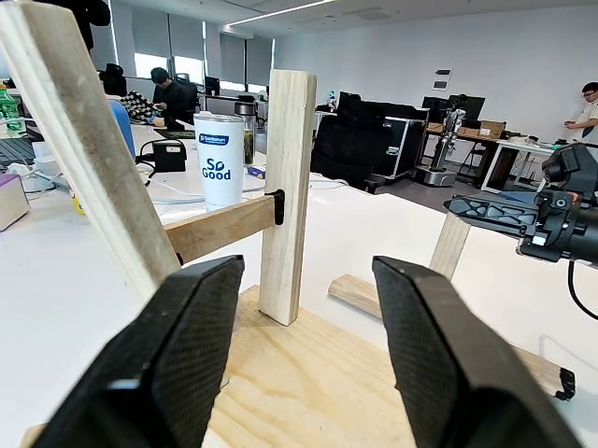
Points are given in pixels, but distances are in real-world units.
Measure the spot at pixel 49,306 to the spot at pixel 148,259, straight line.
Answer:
238 mm
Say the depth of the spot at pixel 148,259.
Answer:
134 mm
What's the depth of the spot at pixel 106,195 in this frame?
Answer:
117 mm
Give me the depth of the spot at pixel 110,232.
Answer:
127 mm
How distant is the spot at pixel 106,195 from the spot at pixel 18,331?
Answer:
238 mm
